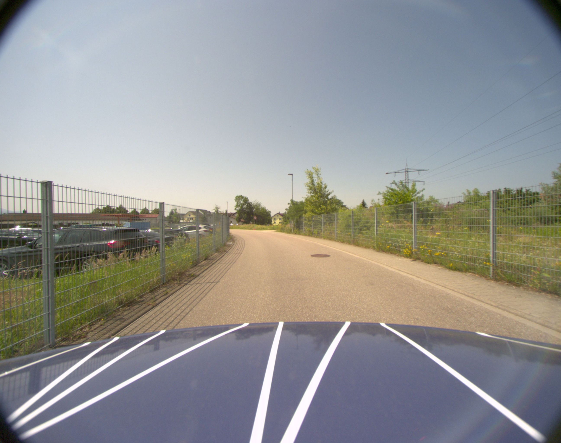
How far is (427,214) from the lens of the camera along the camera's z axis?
17.7 m

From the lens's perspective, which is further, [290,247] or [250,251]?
[290,247]

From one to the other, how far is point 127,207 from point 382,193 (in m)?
18.9

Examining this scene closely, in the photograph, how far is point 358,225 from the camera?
637 inches

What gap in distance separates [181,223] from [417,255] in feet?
25.8

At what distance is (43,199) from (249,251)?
31.5 ft

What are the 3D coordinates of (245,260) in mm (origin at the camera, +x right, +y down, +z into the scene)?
(-1640, 1651, 8829)

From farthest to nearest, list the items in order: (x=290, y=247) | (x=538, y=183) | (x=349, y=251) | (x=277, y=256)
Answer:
(x=538, y=183) → (x=290, y=247) → (x=349, y=251) → (x=277, y=256)

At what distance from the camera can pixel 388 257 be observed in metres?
8.35

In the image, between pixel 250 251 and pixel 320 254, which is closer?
pixel 320 254

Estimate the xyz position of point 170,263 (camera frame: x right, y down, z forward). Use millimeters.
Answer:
(-3477, 1256, 6179)

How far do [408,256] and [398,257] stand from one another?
3.71 ft

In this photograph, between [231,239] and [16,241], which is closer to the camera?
[16,241]

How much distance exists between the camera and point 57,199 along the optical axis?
262 centimetres

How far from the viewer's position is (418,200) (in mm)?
17077

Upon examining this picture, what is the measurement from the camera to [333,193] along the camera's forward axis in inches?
793

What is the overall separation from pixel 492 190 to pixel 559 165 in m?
25.8

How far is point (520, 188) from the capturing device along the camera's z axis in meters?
38.0

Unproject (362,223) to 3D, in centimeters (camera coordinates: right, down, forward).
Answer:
(640, -1, 1564)

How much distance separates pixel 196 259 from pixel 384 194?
17.3m

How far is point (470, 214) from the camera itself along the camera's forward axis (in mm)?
16451

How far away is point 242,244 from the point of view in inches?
605

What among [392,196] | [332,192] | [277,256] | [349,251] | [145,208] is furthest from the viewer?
[332,192]
